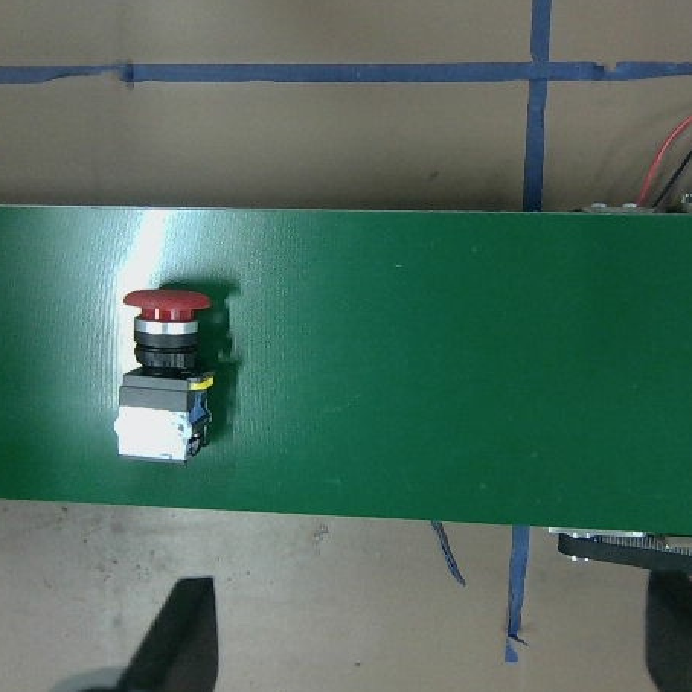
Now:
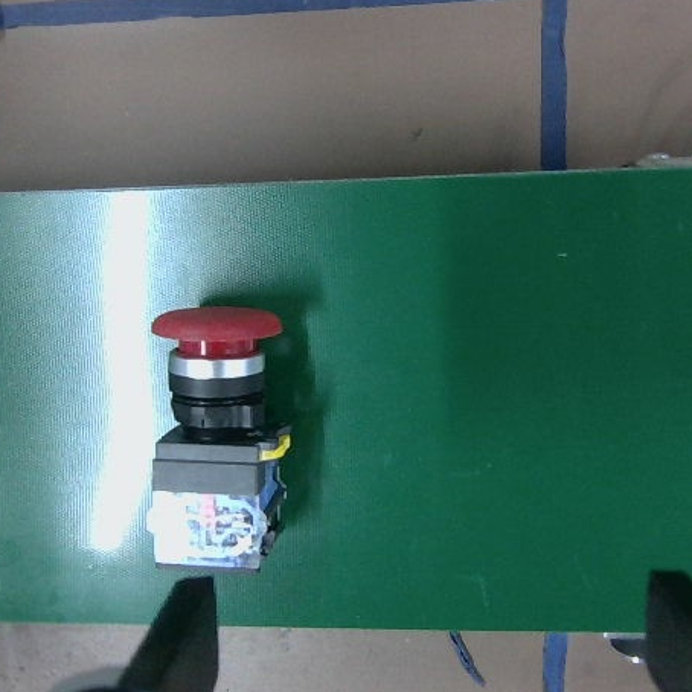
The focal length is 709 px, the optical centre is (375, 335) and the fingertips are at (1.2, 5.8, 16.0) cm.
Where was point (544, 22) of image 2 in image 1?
[530, 99]
